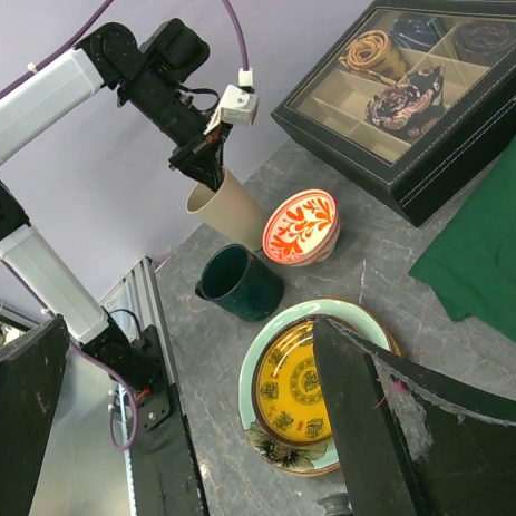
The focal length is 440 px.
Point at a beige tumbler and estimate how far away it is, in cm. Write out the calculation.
Position in the image: (231, 211)
Edge pixels: (218, 231), (245, 189)
Span in the image = √((245 - 218)² + (231 - 189)²) = 50 px
True span ≈ 7.5 cm
Distance from the camera = focal length · true span / span in the image = 440 · 7.5 / 50 = 66.0 cm
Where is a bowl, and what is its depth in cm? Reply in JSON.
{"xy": [300, 229], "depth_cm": 63.0}
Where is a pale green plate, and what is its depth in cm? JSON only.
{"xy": [320, 459], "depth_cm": 42.9}
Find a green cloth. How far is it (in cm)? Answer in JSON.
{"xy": [488, 266], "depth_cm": 41.3}
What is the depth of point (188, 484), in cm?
57.0
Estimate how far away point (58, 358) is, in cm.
13.9
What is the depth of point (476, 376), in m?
0.396
